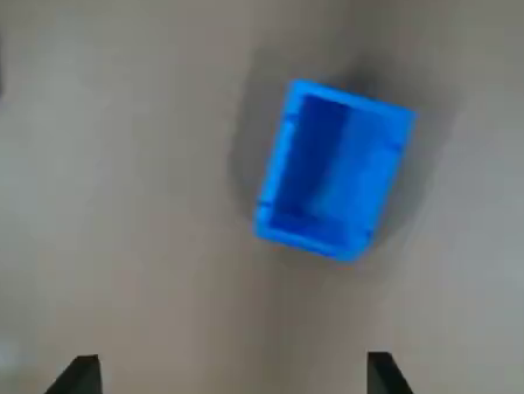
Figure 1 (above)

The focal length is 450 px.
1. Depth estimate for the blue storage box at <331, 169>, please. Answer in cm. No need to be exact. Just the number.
50
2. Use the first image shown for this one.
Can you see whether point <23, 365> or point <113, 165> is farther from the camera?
point <23, 365>
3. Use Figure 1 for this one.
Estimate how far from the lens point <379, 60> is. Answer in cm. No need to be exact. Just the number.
47
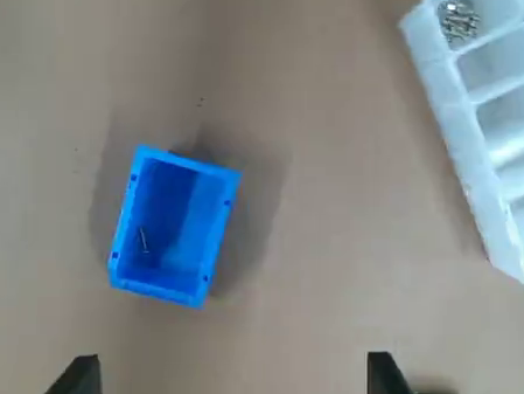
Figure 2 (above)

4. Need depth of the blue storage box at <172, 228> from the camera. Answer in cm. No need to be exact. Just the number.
57
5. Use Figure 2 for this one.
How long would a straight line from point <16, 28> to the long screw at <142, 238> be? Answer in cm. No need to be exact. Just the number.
29
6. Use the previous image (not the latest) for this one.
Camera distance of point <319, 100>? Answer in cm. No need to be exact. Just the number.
48
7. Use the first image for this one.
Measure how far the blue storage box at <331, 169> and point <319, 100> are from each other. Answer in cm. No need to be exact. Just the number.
8
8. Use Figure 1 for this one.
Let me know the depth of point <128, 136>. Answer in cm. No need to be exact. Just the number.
53
